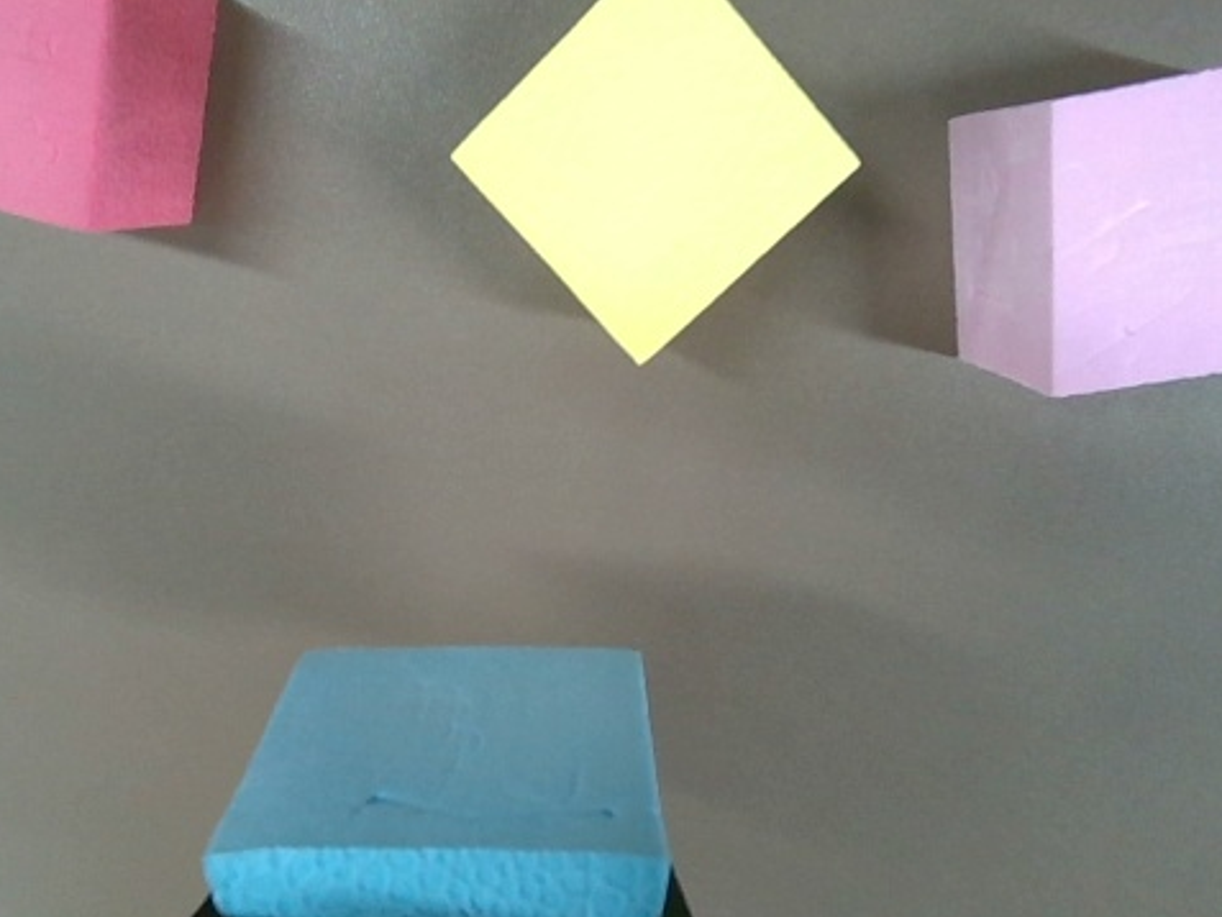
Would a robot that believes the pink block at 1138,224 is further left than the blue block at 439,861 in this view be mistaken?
yes
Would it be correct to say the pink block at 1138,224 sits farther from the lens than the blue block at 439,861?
yes
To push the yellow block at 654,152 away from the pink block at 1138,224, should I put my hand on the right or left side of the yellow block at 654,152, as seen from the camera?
right
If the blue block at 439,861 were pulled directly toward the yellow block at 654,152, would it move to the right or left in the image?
right
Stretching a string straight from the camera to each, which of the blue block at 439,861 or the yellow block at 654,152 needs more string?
the yellow block
